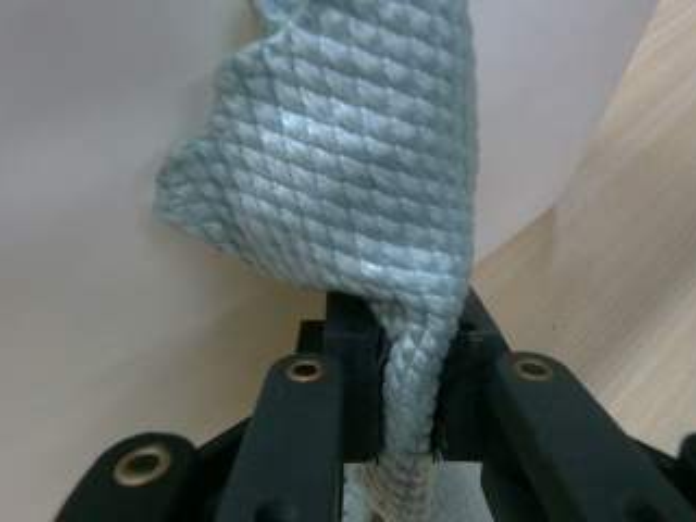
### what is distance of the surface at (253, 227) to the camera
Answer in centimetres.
about 7.7 centimetres

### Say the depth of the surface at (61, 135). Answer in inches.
about 2.4 inches

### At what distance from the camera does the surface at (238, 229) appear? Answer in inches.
about 3.1 inches

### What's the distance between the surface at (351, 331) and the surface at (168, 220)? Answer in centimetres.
about 3.5 centimetres

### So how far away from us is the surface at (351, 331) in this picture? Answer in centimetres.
about 7.9 centimetres

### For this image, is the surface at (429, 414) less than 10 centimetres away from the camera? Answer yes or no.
yes

